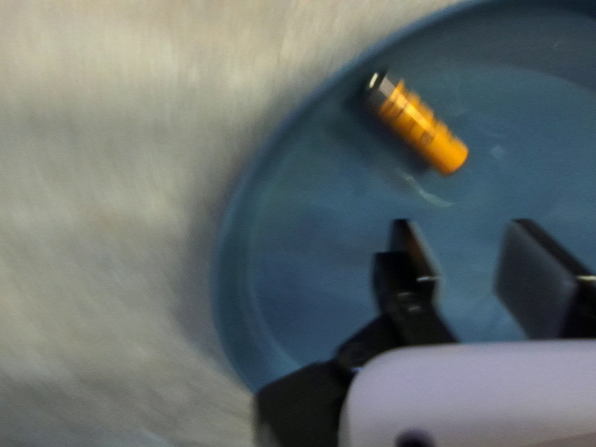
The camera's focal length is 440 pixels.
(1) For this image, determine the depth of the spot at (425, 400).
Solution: 0.071 m
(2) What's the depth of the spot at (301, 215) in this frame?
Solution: 0.196 m
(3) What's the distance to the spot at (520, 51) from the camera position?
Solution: 0.160 m
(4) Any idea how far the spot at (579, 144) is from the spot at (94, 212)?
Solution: 0.206 m
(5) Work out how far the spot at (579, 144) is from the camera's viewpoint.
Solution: 0.181 m
